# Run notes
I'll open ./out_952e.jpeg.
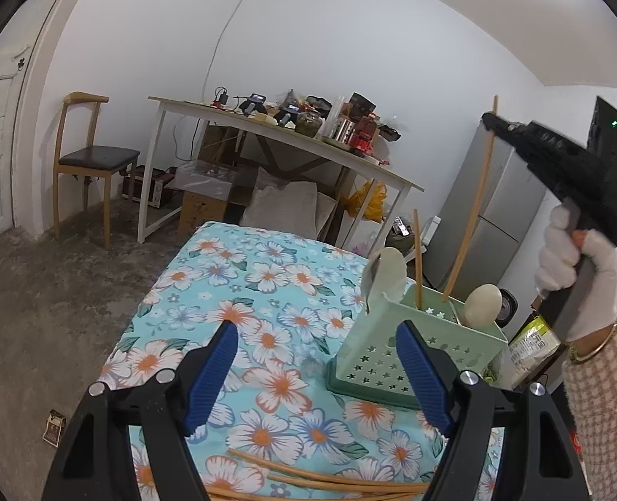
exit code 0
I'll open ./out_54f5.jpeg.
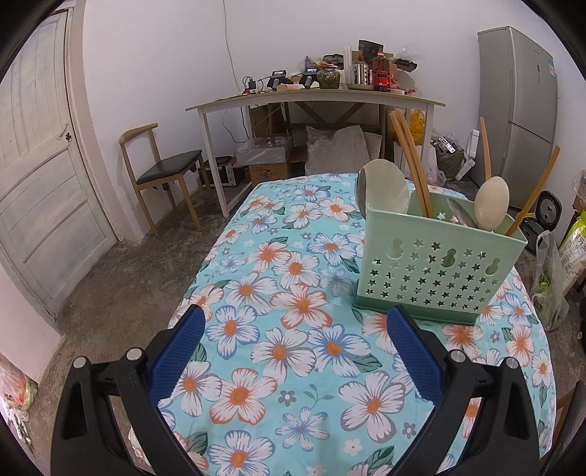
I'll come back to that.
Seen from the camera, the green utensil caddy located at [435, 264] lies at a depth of 0.19 m.
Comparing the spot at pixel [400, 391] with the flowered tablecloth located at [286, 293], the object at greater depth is the flowered tablecloth located at [286, 293].
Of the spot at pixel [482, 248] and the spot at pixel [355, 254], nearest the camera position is the spot at pixel [482, 248].
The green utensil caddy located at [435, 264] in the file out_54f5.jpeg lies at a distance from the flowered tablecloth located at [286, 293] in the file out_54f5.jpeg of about 0.17 m.
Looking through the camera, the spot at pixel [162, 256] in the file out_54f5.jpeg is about 1.13 m away.
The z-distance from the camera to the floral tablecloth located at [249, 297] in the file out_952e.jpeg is 0.34 m.
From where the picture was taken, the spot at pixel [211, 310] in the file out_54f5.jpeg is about 0.26 m away.
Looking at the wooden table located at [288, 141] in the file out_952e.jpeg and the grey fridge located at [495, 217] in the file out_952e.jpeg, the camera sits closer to the wooden table.
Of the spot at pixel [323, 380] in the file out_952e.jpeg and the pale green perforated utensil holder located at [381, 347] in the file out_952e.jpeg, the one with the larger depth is the spot at pixel [323, 380] in the file out_952e.jpeg.
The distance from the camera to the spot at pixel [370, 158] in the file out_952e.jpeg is 1.40 m.
